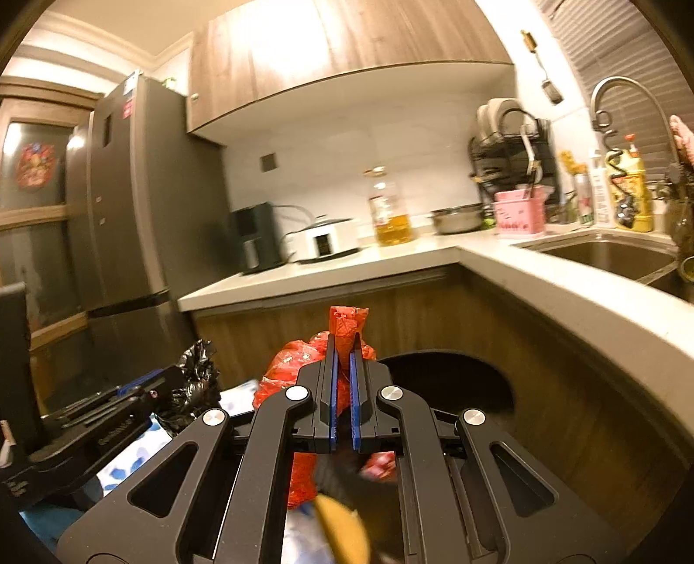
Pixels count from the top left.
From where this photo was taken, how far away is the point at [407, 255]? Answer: ~735 millimeters
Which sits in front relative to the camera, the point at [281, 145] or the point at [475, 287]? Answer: the point at [475, 287]
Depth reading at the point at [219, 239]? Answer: ~1194 millimeters
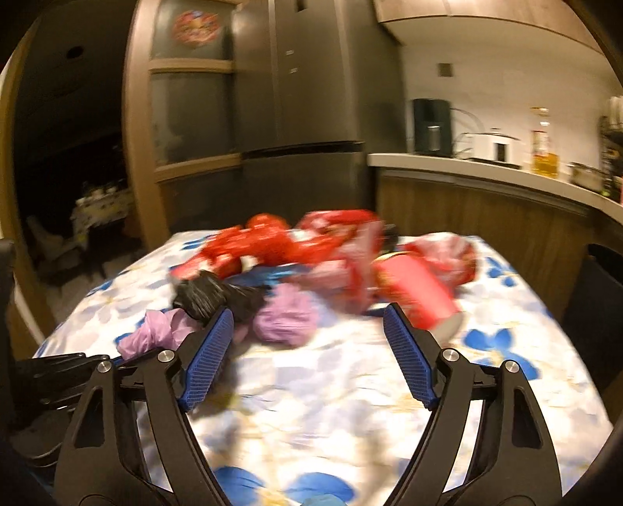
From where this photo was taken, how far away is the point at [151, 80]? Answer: ~759 millimeters
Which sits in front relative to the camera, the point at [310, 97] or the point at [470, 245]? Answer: the point at [470, 245]
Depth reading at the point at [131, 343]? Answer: ~122 millimeters
